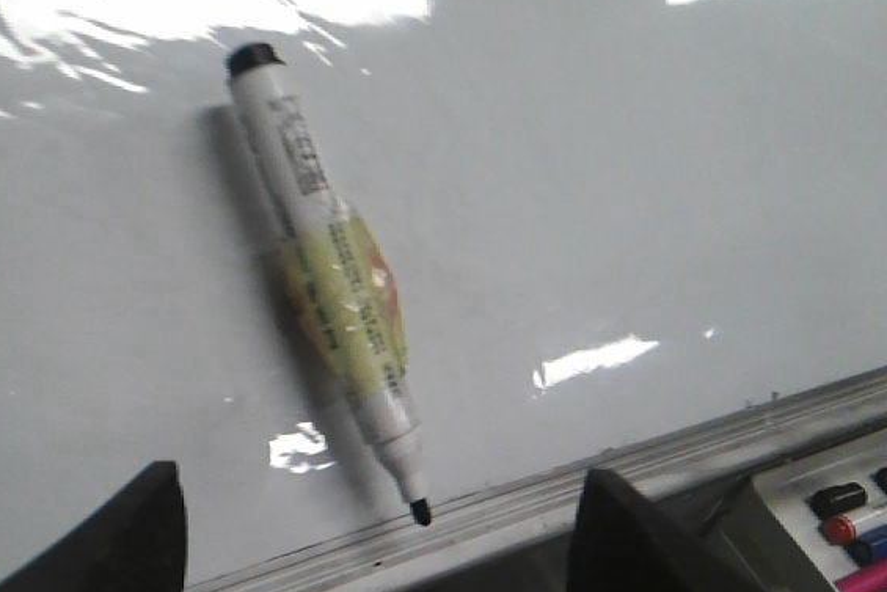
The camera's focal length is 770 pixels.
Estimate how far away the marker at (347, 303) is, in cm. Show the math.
True size ≈ 13.0 cm
Endpoints: (247, 46), (431, 517)
Size in the image = √((431 - 247)² + (517 - 46)²) = 506 px
Depth = focal length · true size / size in the image = 770 · 13.0 / 506 = 19.8 cm
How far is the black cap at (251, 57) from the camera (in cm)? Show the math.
True size ≈ 1.2 cm
Endpoints: (226, 65), (274, 51)
Size in the image = √((274 - 226)² + (65 - 51)²) = 50 px
Depth = focal length · true size / size in the image = 770 · 1.2 / 50 = 18.5 cm
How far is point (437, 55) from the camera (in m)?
0.23
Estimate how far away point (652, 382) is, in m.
0.25
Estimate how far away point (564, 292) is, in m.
0.24
